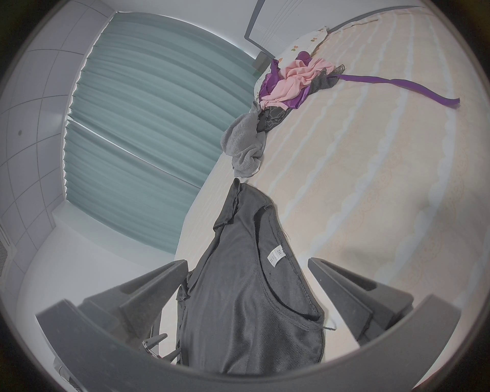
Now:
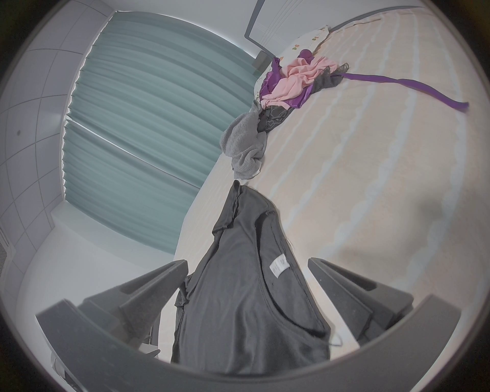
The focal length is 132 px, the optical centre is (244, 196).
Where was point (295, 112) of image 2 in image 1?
[293, 112]
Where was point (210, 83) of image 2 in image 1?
[210, 83]
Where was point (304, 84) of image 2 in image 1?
[301, 85]
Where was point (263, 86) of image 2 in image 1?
[262, 87]
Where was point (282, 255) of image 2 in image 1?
[279, 246]
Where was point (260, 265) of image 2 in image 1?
[258, 256]
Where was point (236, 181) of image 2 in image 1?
[236, 179]
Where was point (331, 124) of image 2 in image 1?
[325, 124]
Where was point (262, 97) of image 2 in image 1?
[261, 98]
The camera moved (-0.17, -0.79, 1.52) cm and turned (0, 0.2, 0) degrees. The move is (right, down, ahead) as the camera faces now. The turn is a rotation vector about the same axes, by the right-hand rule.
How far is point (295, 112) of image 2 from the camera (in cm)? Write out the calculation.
Same point in image 1: (293, 112)
Lens distortion: too large to triangulate
Depth by eye: about 32.7 cm
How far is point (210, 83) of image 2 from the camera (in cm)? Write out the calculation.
Same point in image 1: (210, 83)
Lens distortion: too large to triangulate
Depth by eye: about 113.0 cm
